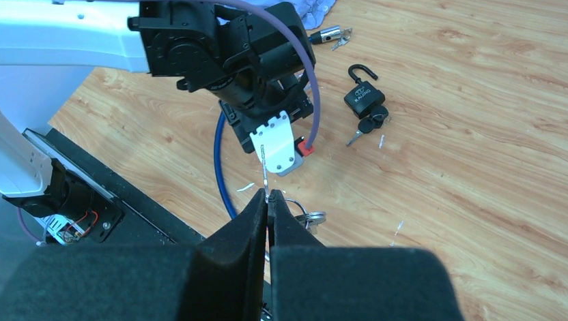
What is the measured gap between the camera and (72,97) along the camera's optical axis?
72.6cm

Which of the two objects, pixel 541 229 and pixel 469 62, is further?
pixel 469 62

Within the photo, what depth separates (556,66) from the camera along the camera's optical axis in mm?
483

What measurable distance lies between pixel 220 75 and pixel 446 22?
0.503m

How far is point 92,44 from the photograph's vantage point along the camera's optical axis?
24.1cm

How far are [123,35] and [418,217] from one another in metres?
0.438

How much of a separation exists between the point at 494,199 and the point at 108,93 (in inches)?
32.08

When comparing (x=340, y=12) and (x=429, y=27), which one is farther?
(x=340, y=12)

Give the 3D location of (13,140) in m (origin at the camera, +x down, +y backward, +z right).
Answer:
(-0.026, -0.370, -0.346)

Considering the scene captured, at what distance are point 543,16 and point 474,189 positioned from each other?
1.173ft

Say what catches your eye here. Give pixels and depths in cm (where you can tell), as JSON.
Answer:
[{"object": "silver key", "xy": [264, 167]}, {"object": "black padlock", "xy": [364, 100], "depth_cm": 50.7}]

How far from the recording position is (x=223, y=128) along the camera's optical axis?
0.586 m

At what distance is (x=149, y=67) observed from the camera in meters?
0.264

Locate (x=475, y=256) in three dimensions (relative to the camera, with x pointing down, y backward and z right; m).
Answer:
(0.135, -0.409, 0.268)

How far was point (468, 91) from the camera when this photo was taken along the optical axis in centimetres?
50.1

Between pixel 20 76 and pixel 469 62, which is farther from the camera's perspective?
pixel 20 76

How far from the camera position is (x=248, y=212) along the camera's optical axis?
0.363 feet

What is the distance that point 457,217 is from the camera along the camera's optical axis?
17.03 inches
